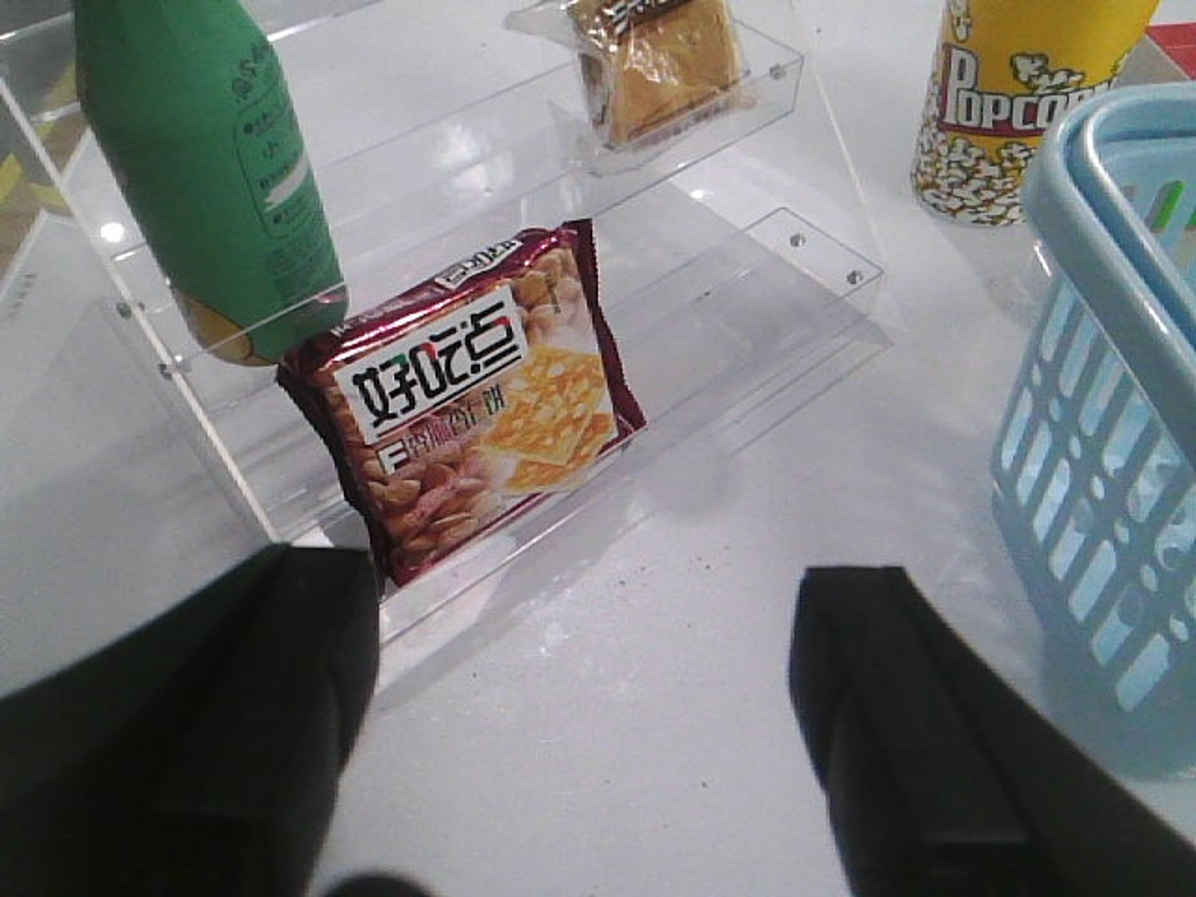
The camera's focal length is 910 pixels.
Is the maroon-edged cracker packet too wide to fit in a gripper that opens to 30 cm?
A. No
B. Yes
-> A
Toward the maroon-edged cracker packet: must the popcorn cup shift left or right in the frame?
A. left
B. right
-> A
Where is the basket @ (1094, 456) relative to the maroon-edged cracker packet in the image, left or right?
A. right
B. left
-> A
Which way in the image, up or down, should the robot move the maroon-edged cracker packet to put it at the popcorn cup?
A. down
B. up
-> B
Assuming the popcorn cup stays put, should the basket @ (1094, 456) be carried down or up in the picture to reach it?
A. up
B. down
-> A
